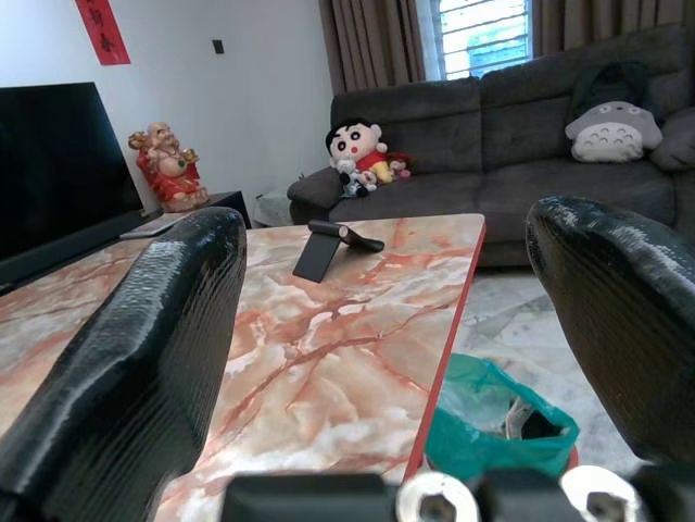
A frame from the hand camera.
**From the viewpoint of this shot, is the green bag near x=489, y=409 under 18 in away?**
No

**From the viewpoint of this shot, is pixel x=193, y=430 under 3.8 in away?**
Yes

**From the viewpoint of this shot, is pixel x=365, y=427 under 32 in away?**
Yes

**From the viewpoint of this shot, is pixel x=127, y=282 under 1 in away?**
No

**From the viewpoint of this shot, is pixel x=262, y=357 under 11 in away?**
No

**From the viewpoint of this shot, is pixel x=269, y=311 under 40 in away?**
Yes

